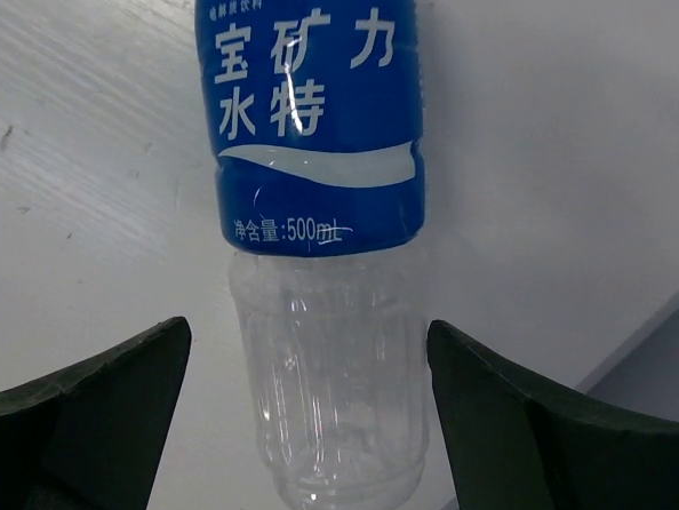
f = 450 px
[request] What's the left-right separation from the fingertips to the blue label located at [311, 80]?
[reply] 0.3 cm right
[request] Forward gap along the tool axis between gripper tips and the blue label?
A. 6.6 cm
B. 1.6 cm
C. 3.2 cm
D. 13.5 cm
[reply] B
